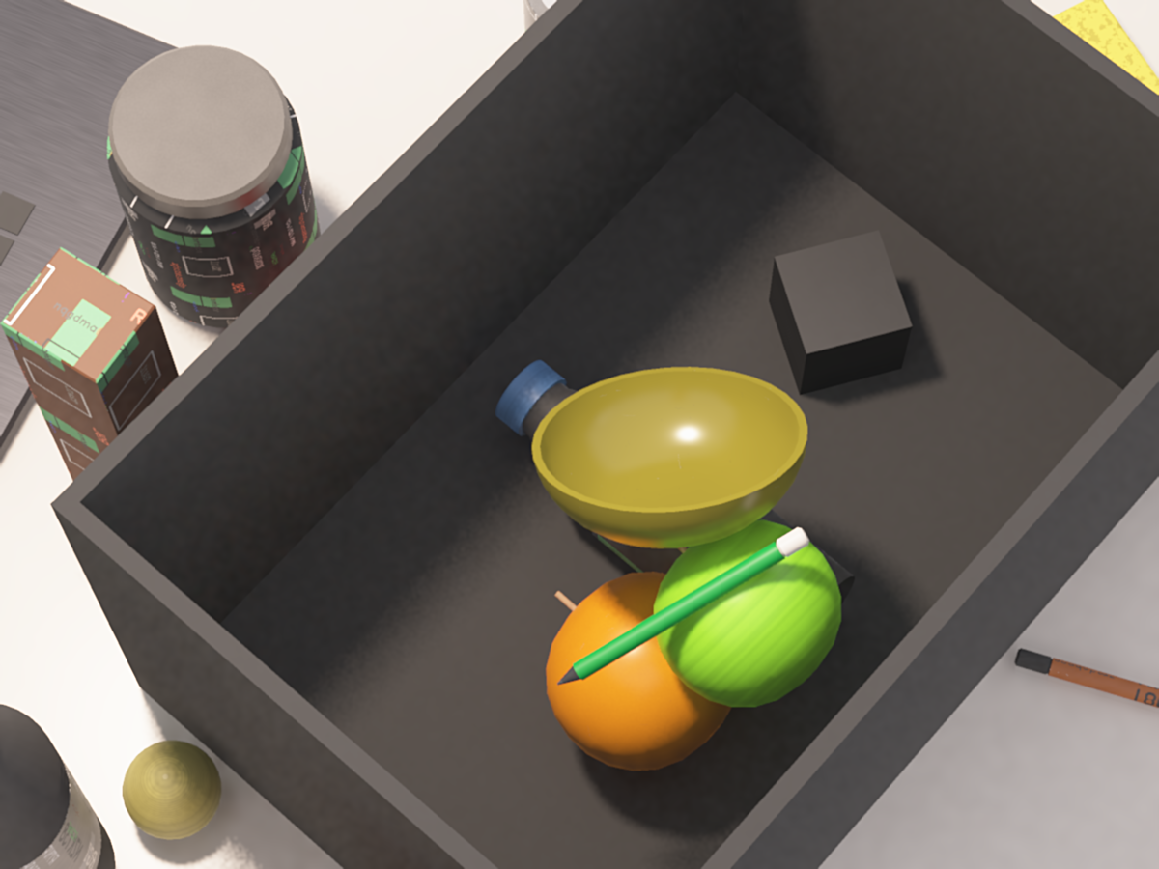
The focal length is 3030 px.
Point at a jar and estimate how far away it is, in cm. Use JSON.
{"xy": [211, 180], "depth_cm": 120.3}
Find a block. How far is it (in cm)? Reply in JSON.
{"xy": [839, 312], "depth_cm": 126.1}
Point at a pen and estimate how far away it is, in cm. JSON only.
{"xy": [687, 606], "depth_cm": 110.4}
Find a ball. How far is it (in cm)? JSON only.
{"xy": [171, 789], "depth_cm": 119.7}
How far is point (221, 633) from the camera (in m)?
1.031
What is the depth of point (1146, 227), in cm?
117.1
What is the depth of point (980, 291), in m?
1.314
